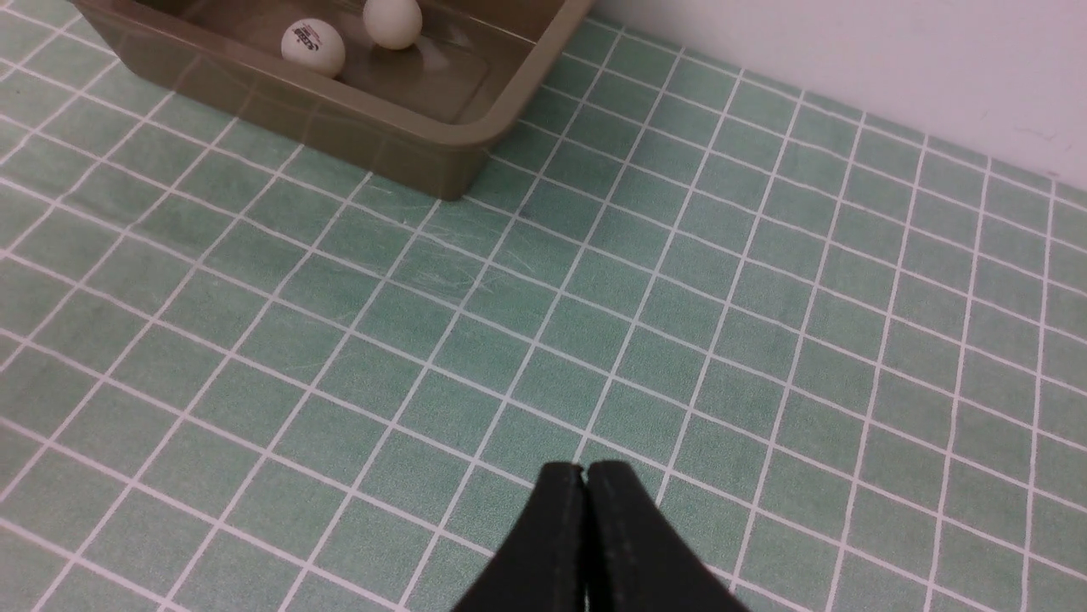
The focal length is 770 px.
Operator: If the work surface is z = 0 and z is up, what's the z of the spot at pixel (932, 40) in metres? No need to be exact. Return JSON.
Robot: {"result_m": 0.07}
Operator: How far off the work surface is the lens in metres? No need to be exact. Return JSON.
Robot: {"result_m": 0.38}
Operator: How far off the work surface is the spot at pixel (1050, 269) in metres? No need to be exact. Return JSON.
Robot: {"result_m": 0.00}
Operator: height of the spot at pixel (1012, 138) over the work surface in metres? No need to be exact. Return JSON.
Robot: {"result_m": 0.02}
